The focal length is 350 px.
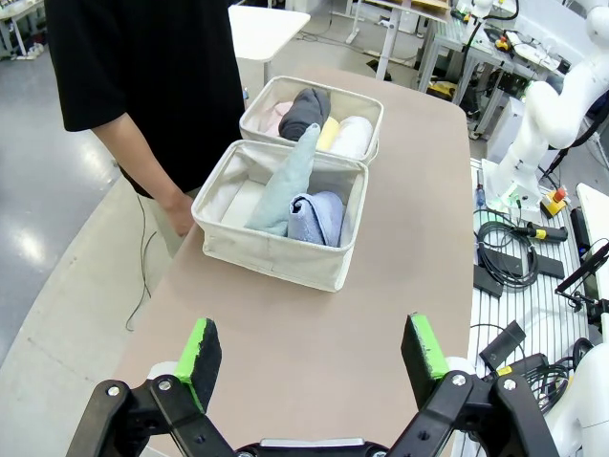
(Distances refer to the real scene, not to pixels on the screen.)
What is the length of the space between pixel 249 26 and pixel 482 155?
1.82 metres

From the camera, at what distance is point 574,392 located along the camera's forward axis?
411mm

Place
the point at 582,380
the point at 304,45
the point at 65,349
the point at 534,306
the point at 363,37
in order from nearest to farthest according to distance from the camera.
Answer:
the point at 582,380
the point at 534,306
the point at 65,349
the point at 304,45
the point at 363,37

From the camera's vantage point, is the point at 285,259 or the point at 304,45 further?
the point at 304,45

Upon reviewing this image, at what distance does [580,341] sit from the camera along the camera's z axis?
2.332 feet

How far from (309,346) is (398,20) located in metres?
2.22

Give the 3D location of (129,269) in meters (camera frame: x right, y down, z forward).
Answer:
(-0.865, 0.199, 1.560)

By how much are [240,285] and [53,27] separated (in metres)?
0.56

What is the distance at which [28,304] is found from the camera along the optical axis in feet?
4.50

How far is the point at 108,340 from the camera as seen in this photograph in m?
1.34

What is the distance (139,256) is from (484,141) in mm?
2481

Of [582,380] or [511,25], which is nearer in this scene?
[582,380]

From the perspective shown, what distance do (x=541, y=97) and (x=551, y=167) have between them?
67.04 inches

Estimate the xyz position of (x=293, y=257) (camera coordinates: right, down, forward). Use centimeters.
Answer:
(-1.9, 4.8, 57.4)

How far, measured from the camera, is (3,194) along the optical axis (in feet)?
5.78

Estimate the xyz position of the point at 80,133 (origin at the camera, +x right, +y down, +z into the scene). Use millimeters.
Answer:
(-1657, -711, 2132)

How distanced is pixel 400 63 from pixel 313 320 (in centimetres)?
297.9

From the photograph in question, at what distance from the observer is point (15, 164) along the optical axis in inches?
75.58

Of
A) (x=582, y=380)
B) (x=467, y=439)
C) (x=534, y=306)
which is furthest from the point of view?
(x=534, y=306)

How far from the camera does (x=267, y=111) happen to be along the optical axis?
0.82 m

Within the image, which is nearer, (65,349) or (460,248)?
(460,248)

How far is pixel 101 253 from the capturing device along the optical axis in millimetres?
1592

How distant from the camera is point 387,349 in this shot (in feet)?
1.90
